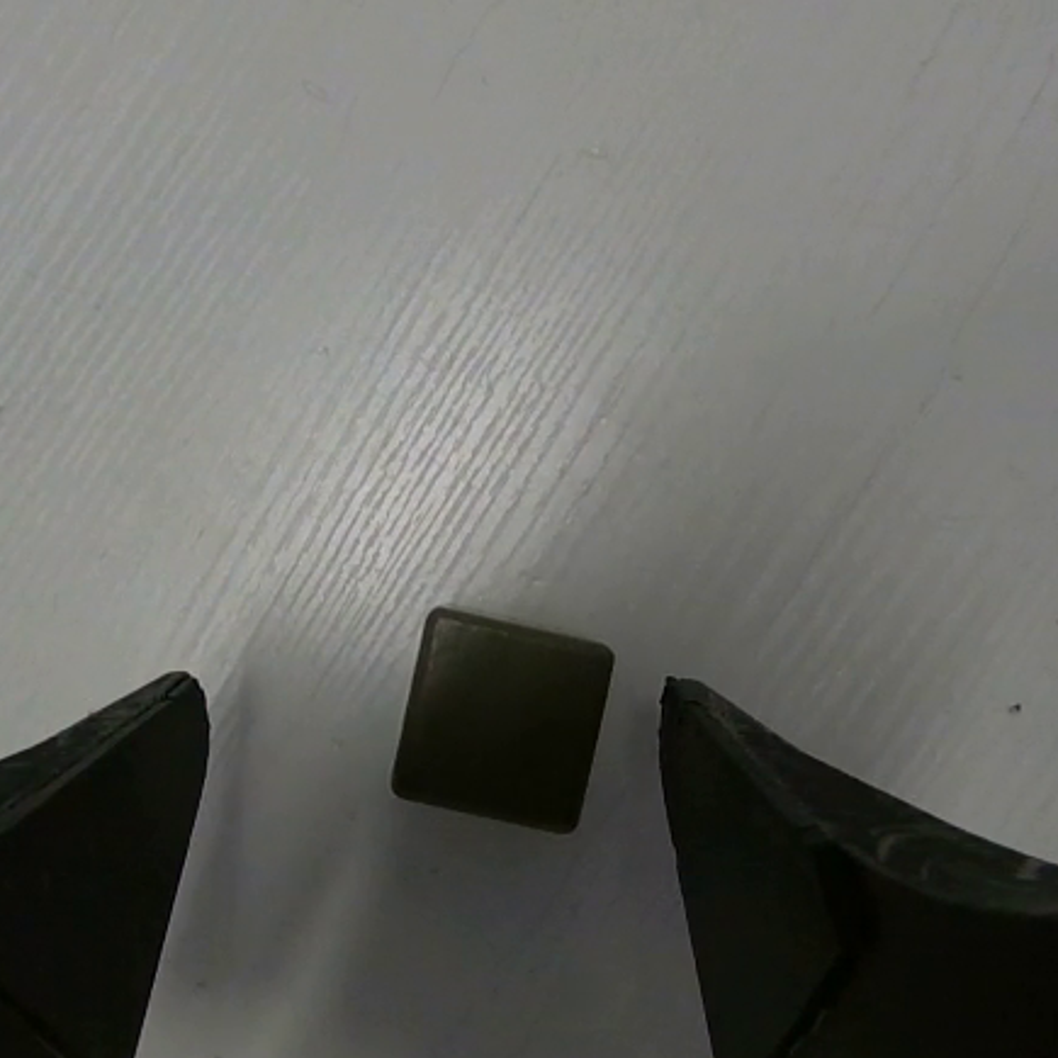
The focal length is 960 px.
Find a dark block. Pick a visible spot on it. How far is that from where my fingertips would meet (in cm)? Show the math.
Where the fingertips would meet: pixel (428, 700), depth ≈ 14.9 cm
Dark block: pixel (507, 706), depth ≈ 14.3 cm
Forward = object depth − fingertip depth = 14.3 − 14.9 = -0.6 cm
Right of the fingertips ≈ 1.2 cm
Down from the fingertips ≈ 0.0 cm
Distance = √(forward² + right² + down²) = √((-0.6)² + 1.2² + 0.0²) = 1.3 cm
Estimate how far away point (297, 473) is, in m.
0.172
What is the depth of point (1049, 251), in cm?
16.9
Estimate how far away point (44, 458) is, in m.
0.173
